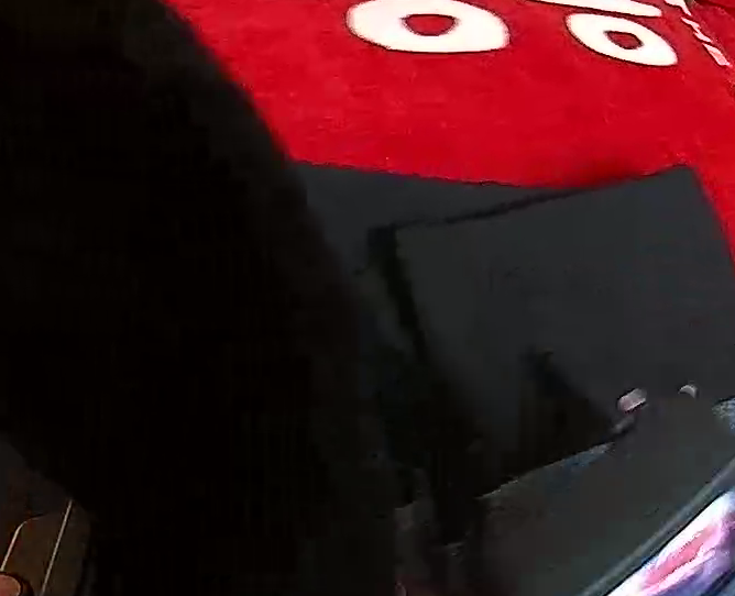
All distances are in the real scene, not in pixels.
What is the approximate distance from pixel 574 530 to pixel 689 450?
35 millimetres

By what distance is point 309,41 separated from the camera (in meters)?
0.398

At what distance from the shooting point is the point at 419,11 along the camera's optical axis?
442 millimetres

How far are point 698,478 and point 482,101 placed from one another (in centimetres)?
31.5

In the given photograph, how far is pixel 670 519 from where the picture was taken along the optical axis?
14.0cm

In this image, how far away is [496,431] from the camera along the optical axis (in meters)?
0.259

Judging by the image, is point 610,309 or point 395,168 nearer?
point 610,309

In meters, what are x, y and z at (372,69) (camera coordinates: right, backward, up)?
(0.007, -0.399, 0.138)

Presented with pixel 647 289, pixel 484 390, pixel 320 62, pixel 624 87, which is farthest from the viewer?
pixel 624 87

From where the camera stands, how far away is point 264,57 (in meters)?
0.380

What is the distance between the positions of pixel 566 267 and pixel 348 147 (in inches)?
5.40

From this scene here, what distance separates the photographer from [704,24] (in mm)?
626

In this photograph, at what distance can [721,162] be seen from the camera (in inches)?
19.02

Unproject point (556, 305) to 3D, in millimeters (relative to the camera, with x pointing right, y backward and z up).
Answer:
(83, -289, -3)

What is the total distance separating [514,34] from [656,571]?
0.408 metres

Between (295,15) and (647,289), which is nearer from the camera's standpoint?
(647,289)

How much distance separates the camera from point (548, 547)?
0.143m

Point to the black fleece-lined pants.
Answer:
[97, 240]
